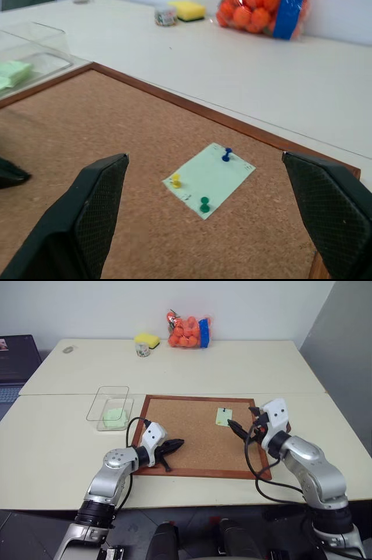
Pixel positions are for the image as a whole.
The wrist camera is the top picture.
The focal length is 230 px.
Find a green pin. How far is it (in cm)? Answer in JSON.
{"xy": [205, 205], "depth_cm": 18.2}
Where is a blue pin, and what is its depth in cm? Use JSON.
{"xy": [226, 155], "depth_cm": 21.9}
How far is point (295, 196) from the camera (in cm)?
9.5
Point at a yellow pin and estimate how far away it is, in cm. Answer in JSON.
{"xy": [175, 181], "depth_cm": 19.9}
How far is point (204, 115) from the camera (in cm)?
27.3
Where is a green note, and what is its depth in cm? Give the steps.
Position in the image: (207, 179)
Edge pixels: (191, 158), (229, 195)
Span in pixels = √((229 − 191)² + (195 − 158)²) = 53 px
Physical span ≈ 5.0 cm
Depth = focal length × physical span / span in pixels = 230 × 5.0 / 53 = 21.7 cm
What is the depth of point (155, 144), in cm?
23.6
